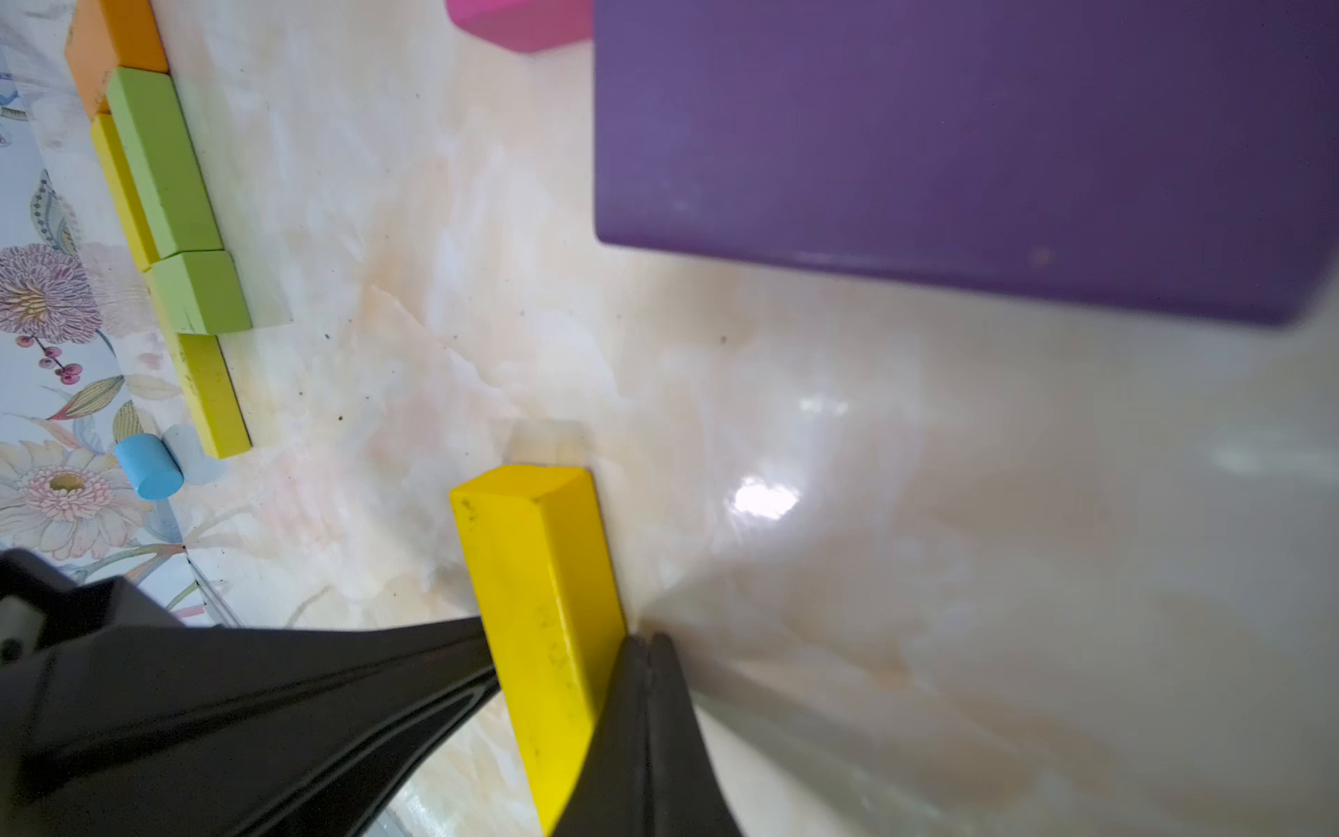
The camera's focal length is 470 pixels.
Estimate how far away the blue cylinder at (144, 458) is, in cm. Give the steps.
Actual size ≈ 5.8 cm
Edge pixels: (132, 436), (167, 497)
Apparent size = √((167 - 132)² + (497 - 436)²) = 70 px
Depth = focal length × actual size / apparent size = 470 × 5.8 / 70 = 38.9 cm
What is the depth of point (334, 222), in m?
0.131
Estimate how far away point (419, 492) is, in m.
0.142
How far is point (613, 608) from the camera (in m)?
0.093
